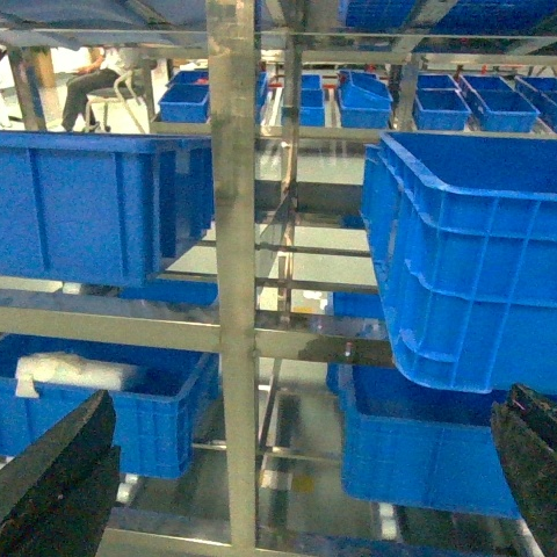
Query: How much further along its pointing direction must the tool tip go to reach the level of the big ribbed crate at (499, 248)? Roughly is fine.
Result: Approximately 22 centimetres.
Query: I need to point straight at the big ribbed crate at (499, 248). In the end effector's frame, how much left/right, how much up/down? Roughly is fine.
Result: 15 centimetres right and 7 centimetres down.
